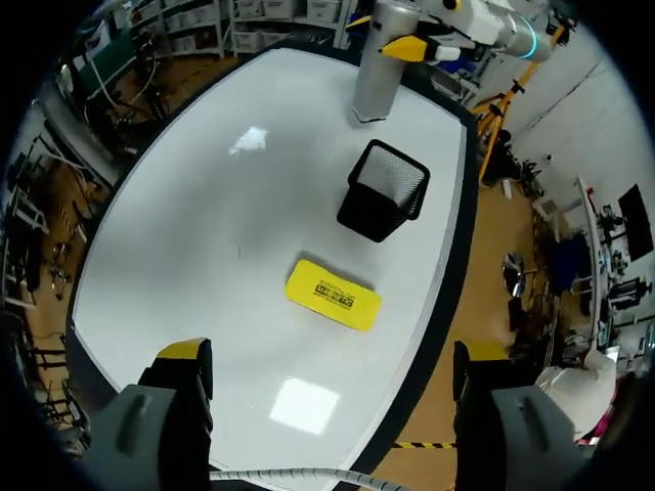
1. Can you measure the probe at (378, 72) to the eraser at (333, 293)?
27.0 cm
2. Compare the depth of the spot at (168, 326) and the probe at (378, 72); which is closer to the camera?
the probe at (378, 72)
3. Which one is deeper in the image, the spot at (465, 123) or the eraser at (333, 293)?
the spot at (465, 123)
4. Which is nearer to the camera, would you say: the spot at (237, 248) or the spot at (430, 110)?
the spot at (237, 248)
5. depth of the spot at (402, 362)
25.8 cm
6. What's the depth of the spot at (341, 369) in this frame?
24.6 cm
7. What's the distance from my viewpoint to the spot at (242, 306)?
24.8 cm
